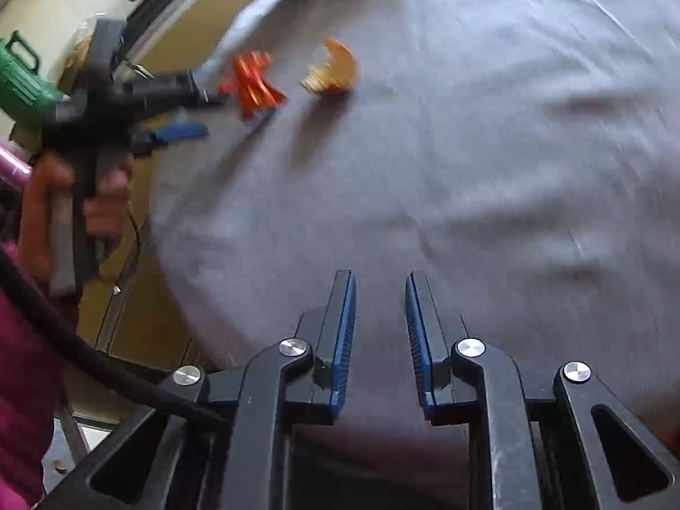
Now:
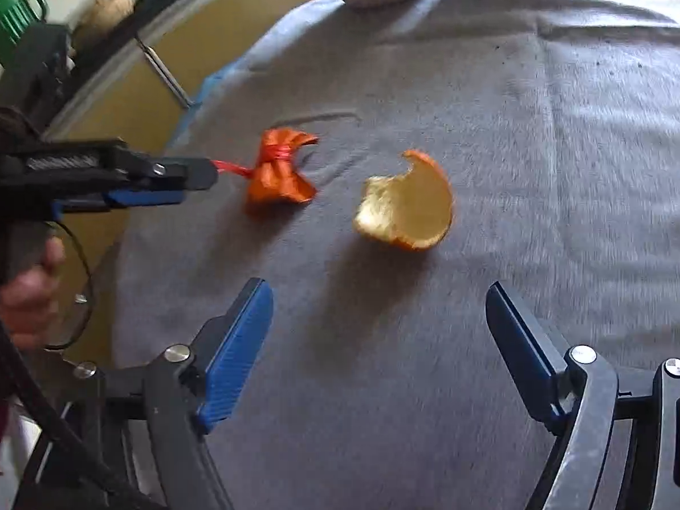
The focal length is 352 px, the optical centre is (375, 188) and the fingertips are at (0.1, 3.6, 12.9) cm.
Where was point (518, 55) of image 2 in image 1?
out of view
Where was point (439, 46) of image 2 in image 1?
out of view
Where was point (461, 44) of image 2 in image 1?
out of view
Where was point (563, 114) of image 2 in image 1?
[427, 6]
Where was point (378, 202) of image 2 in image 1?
[314, 75]
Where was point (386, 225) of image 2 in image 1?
[321, 82]
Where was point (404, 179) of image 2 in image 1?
[327, 60]
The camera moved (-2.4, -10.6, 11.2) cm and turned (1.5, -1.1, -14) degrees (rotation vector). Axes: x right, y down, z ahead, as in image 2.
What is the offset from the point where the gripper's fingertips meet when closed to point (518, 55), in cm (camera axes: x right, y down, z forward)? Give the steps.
Same point in image 1: out of view, so can't triangulate
Estimated depth ≈ 24.7 cm
Right of the camera ≈ 11.3 cm
Down from the camera ≈ -10.5 cm
From the fingertips = (right, down, depth) − fingertips = (11.3, -10.5, 24.7) − (0.1, 3.6, 12.9) = (11.2, -14.1, 11.8) cm
Between the fingers? no
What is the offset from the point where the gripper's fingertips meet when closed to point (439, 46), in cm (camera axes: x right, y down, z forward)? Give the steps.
Same point in image 1: out of view, so can't triangulate
Estimated depth ≈ 29.4 cm
Right of the camera ≈ 5.8 cm
Down from the camera ≈ -12.8 cm
From the fingertips = (right, down, depth) − fingertips = (5.8, -12.8, 29.4) − (0.1, 3.6, 12.9) = (5.7, -16.4, 16.5) cm
Between the fingers? no
